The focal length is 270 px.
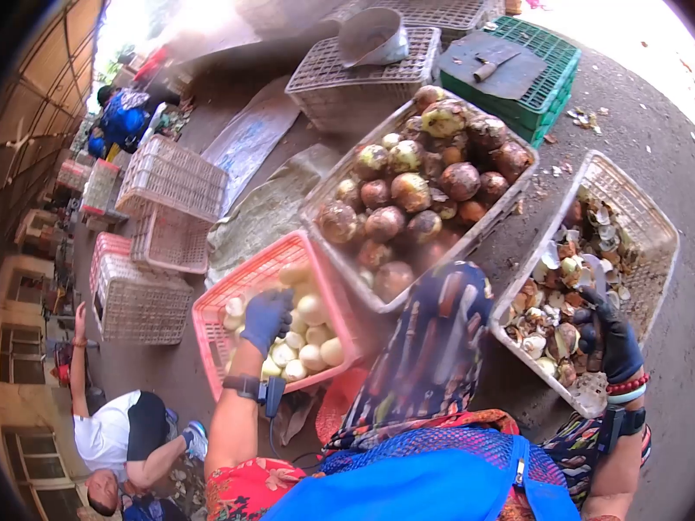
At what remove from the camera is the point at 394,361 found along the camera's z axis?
1.102 feet

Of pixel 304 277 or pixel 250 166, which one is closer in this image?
pixel 304 277

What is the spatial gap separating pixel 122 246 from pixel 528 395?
6.106ft

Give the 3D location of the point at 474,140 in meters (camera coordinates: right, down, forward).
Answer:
(0.276, -0.271, 0.504)

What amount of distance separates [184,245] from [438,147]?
1.316 metres

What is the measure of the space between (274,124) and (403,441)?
55.36 inches

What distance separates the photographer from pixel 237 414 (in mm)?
308

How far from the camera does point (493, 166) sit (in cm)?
51.1

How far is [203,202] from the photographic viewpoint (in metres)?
1.110

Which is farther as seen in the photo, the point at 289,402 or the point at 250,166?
the point at 250,166

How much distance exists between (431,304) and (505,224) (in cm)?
57.8

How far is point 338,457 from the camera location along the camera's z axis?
0.339 meters

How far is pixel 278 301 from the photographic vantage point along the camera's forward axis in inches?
17.29

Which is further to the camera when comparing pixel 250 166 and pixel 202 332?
pixel 250 166

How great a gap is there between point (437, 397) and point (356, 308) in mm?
394

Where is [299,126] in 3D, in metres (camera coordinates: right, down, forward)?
(-0.233, -0.634, 1.142)

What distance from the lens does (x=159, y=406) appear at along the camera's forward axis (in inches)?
39.87

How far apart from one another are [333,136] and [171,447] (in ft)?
5.412

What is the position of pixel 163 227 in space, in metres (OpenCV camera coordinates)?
(-0.959, -0.189, 1.151)

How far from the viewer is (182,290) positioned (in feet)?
3.731

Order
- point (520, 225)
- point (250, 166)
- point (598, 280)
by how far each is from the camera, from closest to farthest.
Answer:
1. point (598, 280)
2. point (520, 225)
3. point (250, 166)

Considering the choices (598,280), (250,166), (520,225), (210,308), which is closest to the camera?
(598,280)

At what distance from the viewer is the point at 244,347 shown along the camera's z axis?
0.380 metres
